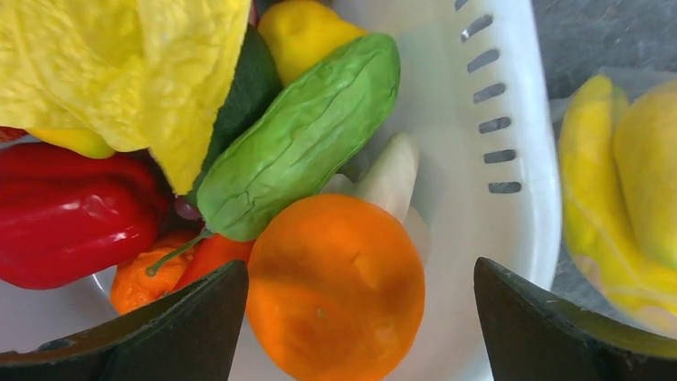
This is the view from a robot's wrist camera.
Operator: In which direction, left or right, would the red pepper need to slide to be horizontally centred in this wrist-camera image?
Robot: right
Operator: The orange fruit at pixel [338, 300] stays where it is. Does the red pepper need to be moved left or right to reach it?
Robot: right
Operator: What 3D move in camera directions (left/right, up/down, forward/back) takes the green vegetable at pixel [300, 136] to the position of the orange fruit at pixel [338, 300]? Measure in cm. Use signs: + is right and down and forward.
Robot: 1.7, 6.4, -2.0
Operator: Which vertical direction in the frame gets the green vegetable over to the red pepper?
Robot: down
